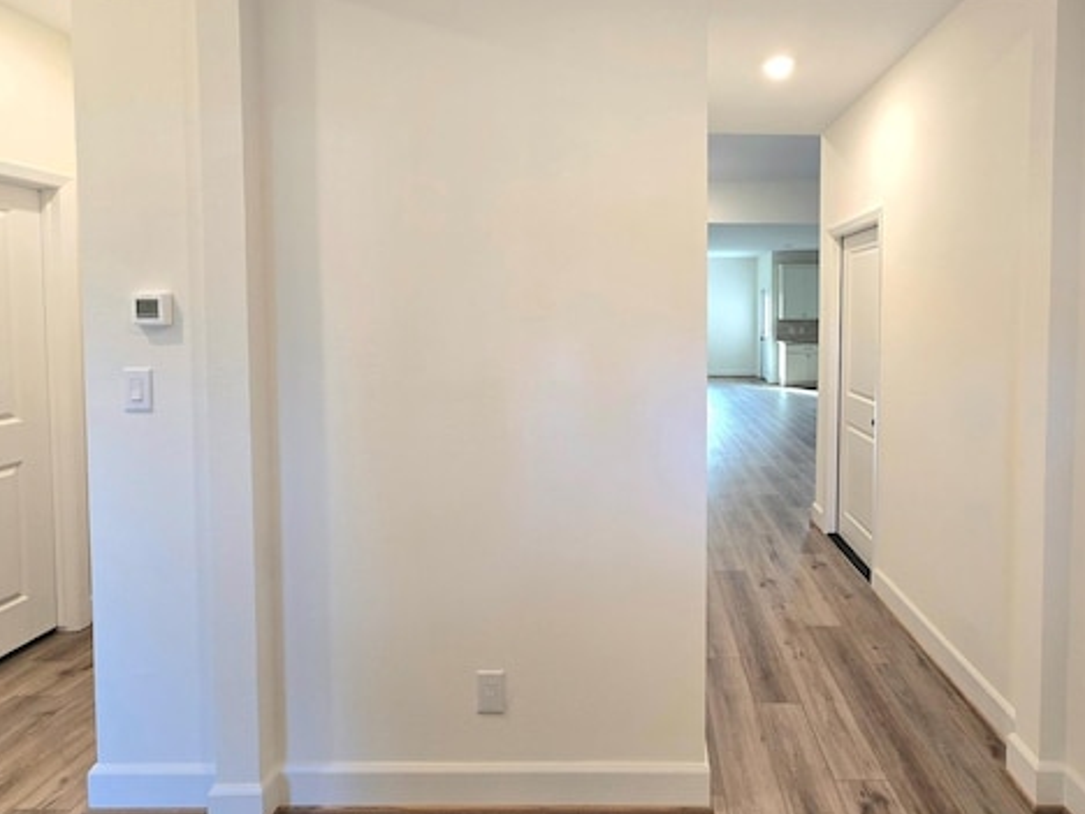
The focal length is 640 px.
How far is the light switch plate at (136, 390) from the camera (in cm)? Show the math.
Opposite edges: (137, 367), (138, 413)
Real size: about 12.8 cm
Apparent size = sqrt((138 - 137)^2 + (413 - 367)^2) = 46 px
Distance from the camera = focal length * real size / apparent size = 640 * 12.8 / 46 = 178.1 cm
